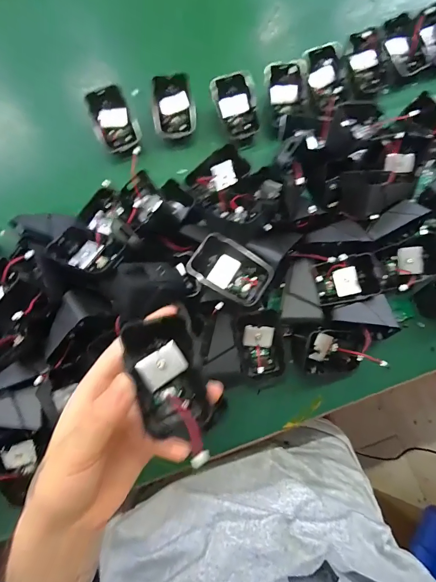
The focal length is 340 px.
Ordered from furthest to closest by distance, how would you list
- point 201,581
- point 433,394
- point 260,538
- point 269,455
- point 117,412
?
point 433,394
point 269,455
point 260,538
point 201,581
point 117,412

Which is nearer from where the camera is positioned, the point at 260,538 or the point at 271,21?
the point at 260,538

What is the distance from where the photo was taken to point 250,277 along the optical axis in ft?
1.038

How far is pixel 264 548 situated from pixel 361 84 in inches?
20.45

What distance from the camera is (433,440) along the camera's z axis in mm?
999

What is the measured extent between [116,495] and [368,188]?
33.3 centimetres

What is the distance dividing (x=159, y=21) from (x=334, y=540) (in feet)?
2.516

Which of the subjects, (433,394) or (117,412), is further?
(433,394)

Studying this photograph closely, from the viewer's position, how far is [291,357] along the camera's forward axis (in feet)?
1.165

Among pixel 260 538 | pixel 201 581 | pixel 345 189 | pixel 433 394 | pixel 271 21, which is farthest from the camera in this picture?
pixel 433 394

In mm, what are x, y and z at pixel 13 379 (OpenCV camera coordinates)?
(-189, 81, 314)

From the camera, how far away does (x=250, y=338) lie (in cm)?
34.1

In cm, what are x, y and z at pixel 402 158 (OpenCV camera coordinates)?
(20.6, -14.8, 38.1)

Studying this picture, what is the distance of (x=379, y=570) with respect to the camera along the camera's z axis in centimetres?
32.0

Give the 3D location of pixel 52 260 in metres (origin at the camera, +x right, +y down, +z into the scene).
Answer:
(-0.148, -0.027, 0.305)

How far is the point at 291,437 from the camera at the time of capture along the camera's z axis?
0.435 m

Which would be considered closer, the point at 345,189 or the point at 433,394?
the point at 345,189

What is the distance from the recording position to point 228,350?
12.77 inches

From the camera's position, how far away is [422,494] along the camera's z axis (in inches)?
39.35

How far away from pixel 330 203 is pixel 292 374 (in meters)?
0.189

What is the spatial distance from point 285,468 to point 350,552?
0.097m

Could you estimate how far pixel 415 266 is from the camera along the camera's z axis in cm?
35.5

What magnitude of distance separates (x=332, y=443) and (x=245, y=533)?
0.178 metres
